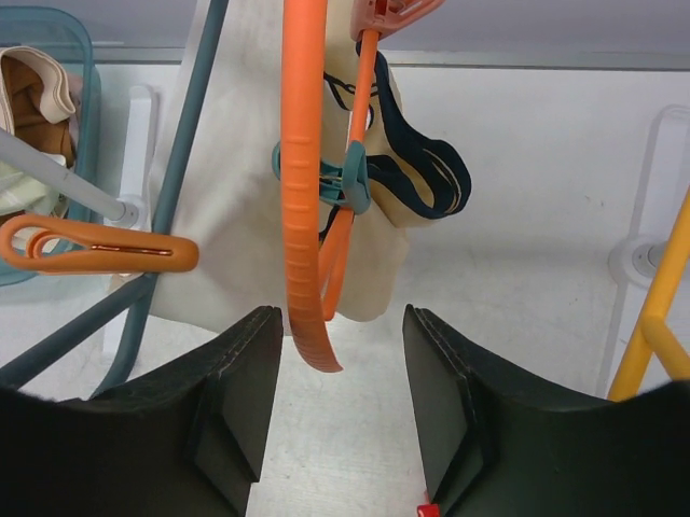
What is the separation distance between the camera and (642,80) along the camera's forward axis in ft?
1.653

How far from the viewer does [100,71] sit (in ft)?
1.946

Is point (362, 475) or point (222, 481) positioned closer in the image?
point (222, 481)

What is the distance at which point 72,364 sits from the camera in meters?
0.508

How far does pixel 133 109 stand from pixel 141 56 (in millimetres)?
95

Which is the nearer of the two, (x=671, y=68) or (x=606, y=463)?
(x=606, y=463)

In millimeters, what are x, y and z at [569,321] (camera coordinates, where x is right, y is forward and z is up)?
(245, 454, -69)

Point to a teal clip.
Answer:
[350,186]

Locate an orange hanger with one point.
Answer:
(304, 162)

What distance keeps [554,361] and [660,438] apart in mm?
468

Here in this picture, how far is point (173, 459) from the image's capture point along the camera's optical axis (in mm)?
60

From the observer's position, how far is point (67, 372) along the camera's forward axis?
0.507m

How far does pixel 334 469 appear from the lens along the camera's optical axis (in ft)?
1.470

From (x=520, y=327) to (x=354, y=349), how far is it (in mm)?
182

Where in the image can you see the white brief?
(232, 194)

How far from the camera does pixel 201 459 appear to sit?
70 mm

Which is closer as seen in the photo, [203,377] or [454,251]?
[203,377]

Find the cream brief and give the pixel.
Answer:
(421, 178)

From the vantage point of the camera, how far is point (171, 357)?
1.628 ft

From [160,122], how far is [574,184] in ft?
1.733

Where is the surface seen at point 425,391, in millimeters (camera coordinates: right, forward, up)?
(22, 114, -36)
